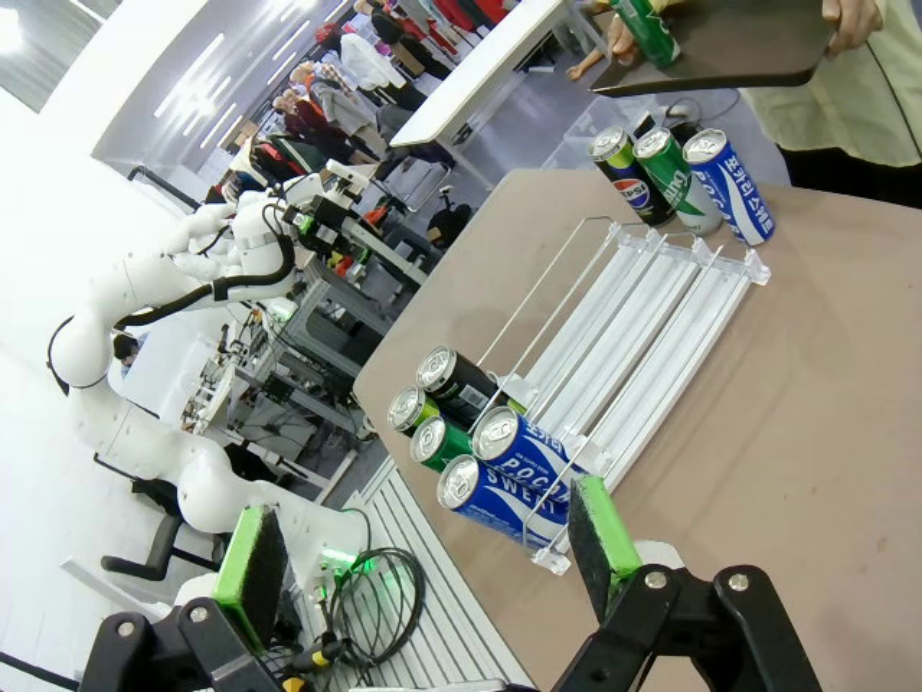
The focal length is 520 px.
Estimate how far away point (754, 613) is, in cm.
7.9
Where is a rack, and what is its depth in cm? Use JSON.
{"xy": [636, 339], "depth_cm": 57.0}
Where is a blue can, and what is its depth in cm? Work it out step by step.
Position in the image: (510, 446)
Opposite edges: (513, 479), (541, 429)
Span in the image = √((541 − 513)² + (479 − 429)²) = 57 px
Real span ≈ 5.1 cm
Distance = focal length × real span / span in the image = 520 × 5.1 / 57 = 46.5 cm
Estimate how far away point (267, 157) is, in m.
3.735
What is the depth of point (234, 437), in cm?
295.8
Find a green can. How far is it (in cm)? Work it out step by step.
Position in the image: (437, 443)
Opposite edges: (428, 468), (453, 425)
Span in the image = √((453 − 428)² + (468 − 425)²) = 50 px
Real span ≈ 4.9 cm
Distance = focal length × real span / span in the image = 520 × 4.9 / 50 = 51.0 cm
